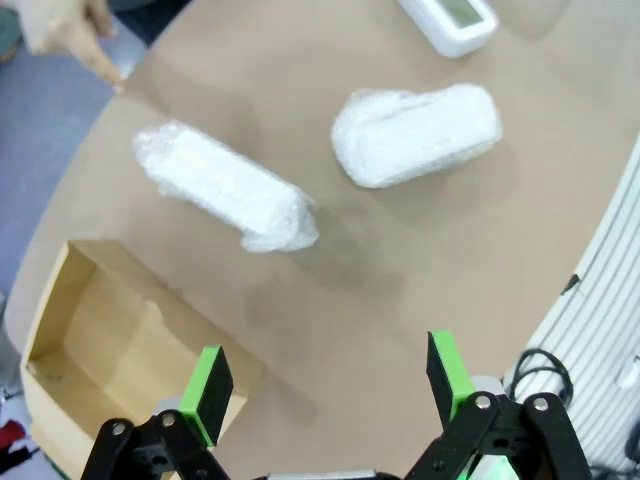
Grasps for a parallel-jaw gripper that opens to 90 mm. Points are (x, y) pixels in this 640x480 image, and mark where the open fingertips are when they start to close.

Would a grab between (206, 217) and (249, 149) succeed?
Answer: Yes

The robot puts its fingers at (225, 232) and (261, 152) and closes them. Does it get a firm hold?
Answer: Yes

